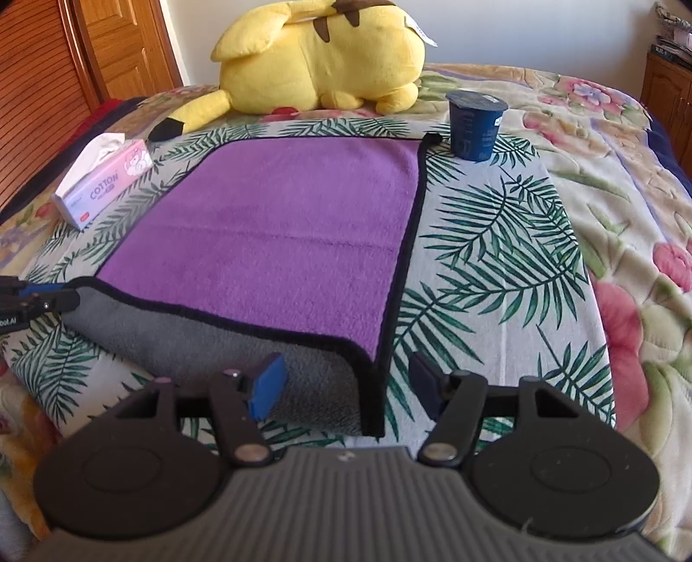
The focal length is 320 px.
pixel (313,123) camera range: 41.3 centimetres
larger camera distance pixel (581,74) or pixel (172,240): Pixel (581,74)
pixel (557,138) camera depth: 39.2 centimetres
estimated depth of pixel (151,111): 64.0 centimetres
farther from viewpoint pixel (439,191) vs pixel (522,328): Pixel (439,191)
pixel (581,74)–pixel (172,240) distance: 170.8 centimetres
